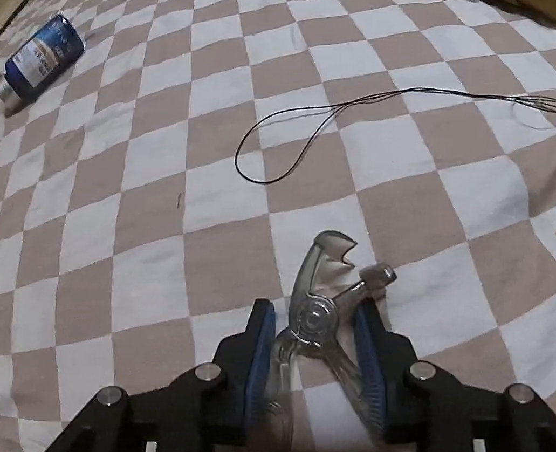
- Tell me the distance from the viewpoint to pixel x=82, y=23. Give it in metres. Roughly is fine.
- About 0.27 m.
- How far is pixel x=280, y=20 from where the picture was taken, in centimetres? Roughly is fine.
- About 21 cm.
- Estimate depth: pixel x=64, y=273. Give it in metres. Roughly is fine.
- About 0.15 m.
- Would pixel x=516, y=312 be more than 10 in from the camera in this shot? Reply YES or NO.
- NO.
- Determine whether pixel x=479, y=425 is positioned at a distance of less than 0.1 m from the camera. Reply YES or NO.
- YES.
